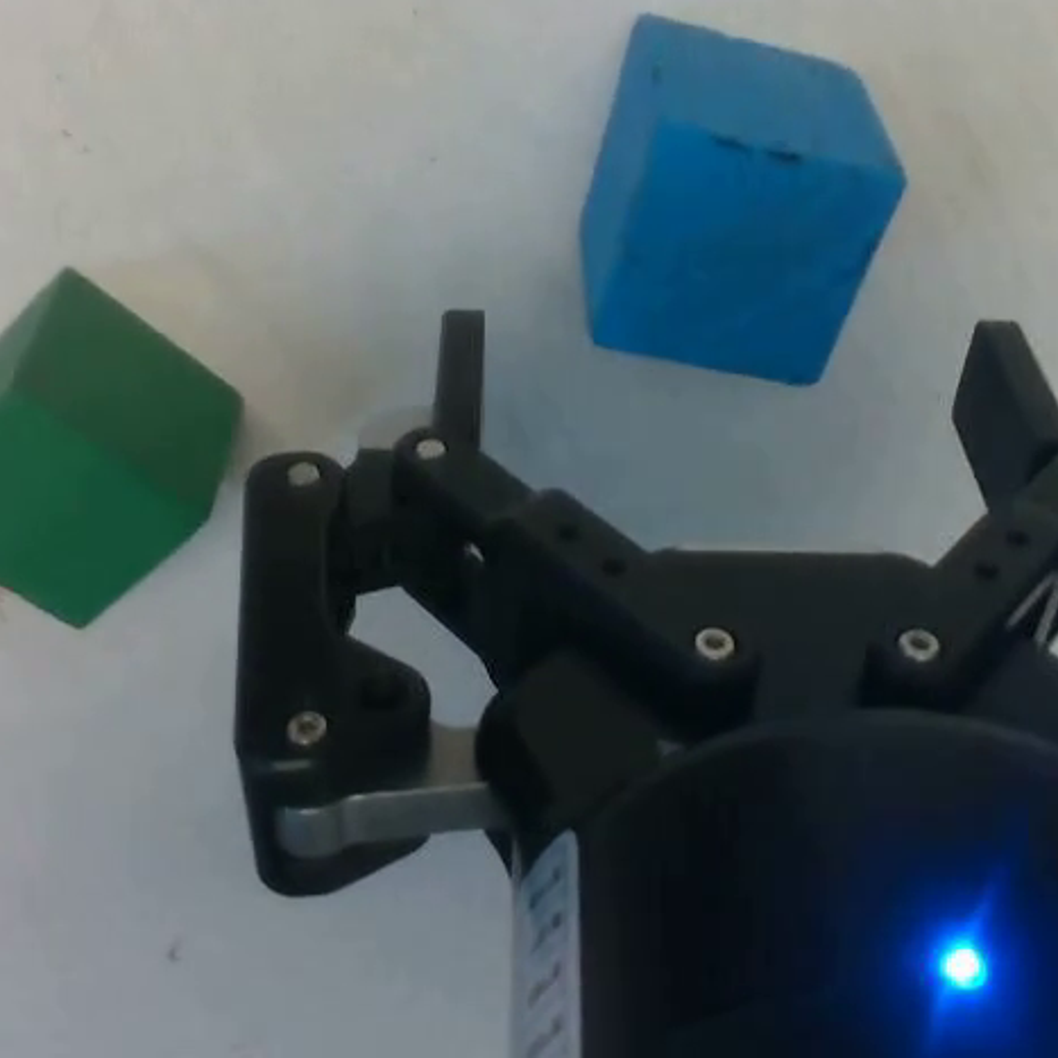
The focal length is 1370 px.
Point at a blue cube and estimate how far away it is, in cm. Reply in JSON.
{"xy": [739, 198], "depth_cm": 25.4}
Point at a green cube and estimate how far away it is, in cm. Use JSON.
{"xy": [66, 449], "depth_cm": 28.8}
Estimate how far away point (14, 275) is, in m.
0.317
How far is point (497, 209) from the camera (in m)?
0.311
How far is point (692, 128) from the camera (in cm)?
24.6
